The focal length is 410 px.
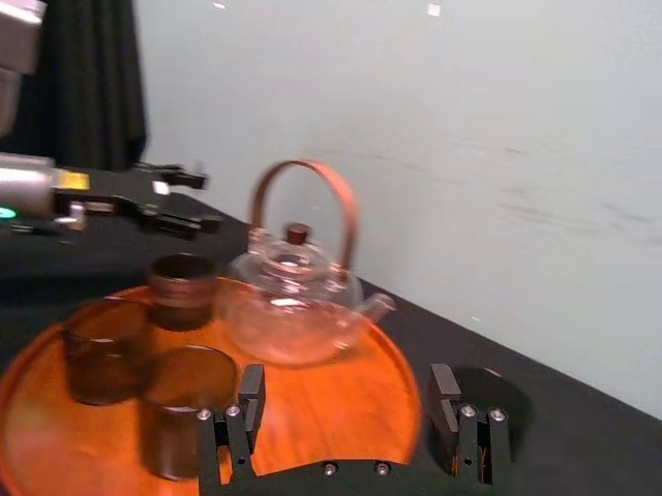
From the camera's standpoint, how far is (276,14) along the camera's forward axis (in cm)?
65.1

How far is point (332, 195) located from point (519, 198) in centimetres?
28.6

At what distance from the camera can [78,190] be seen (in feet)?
1.24

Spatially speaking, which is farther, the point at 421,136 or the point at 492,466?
the point at 421,136

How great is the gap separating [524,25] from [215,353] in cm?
44.6

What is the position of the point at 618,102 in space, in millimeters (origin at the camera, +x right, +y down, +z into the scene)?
(274, -146, 388)

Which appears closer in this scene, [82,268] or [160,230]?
[160,230]

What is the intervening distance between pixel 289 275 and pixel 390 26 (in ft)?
1.20

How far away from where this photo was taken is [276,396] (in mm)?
352

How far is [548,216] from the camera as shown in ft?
1.47

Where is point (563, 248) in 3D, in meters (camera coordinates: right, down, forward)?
(0.253, -0.006, 0.445)

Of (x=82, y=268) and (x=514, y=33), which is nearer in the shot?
(x=514, y=33)

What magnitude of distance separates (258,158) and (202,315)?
1.339 feet

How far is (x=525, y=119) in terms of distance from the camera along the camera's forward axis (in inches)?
17.46

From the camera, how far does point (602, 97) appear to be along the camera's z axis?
395 mm

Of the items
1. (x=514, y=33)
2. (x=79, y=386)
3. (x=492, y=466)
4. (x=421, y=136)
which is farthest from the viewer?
(x=421, y=136)

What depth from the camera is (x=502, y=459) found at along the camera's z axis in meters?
0.14

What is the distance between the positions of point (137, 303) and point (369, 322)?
0.20 metres

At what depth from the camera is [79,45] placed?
2.897 feet

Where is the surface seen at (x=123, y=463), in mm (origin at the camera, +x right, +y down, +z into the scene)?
(-138, 138, 265)

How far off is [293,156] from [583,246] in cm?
45.4

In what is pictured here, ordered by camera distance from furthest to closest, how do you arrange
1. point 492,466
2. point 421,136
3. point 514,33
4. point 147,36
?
1. point 147,36
2. point 421,136
3. point 514,33
4. point 492,466

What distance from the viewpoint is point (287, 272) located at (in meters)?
0.39
